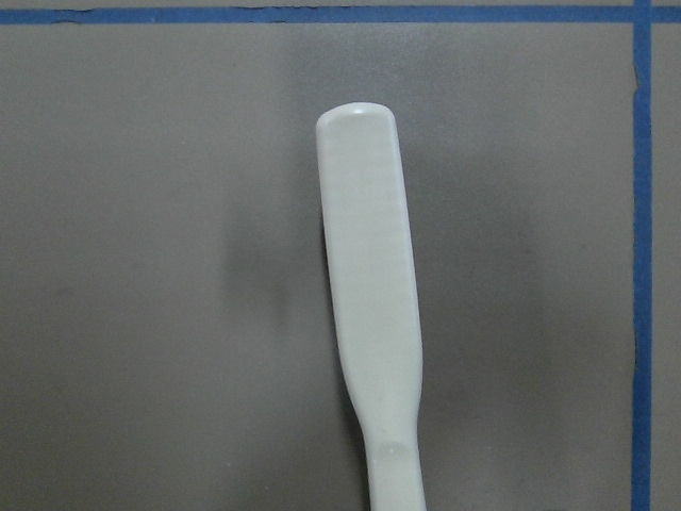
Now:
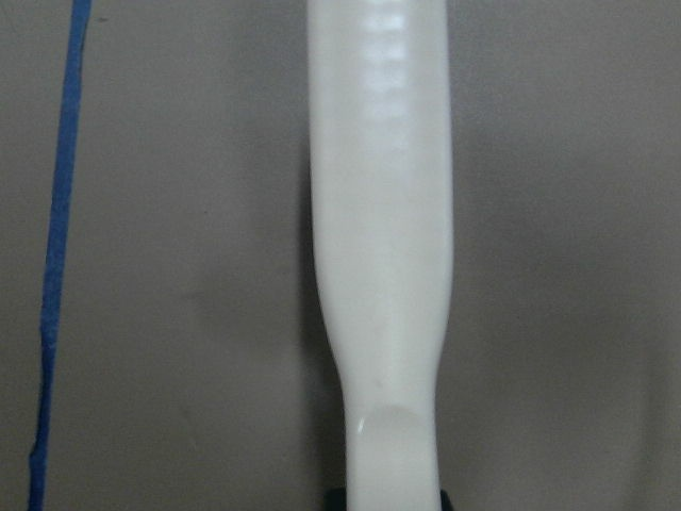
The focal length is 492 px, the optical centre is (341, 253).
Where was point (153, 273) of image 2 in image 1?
[29, 274]
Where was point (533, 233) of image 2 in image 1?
hidden
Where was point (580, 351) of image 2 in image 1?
hidden
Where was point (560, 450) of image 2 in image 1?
hidden
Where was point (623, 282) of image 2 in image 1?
hidden
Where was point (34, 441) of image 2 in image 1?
out of view
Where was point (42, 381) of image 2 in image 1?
out of view
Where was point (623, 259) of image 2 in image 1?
hidden
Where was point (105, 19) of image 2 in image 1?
out of view
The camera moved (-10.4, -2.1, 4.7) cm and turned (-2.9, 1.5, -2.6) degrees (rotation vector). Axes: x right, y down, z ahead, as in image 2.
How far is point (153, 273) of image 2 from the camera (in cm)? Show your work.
In image 1: (29, 274)
Lens distortion: small
Corrected for the turn = (29, 274) rotated by (2.9, -1.5, 2.6) degrees = (11, 235)
Shift in x = 11 - 153 = -142 px
Pixels from centre = 11 - 341 = -330 px
Depth = (focal length * move right - pixels from centre * move ahead) / shift = (492 * (-10.4) - (-330) * 4.7) / (-142) = (-5116.8 - (-1551)) / (-142) = -3565.8 / (-142) = 25.1 cm
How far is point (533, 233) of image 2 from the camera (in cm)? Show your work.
In image 1: hidden, so can't triangulate
Depth: about 23.9 cm
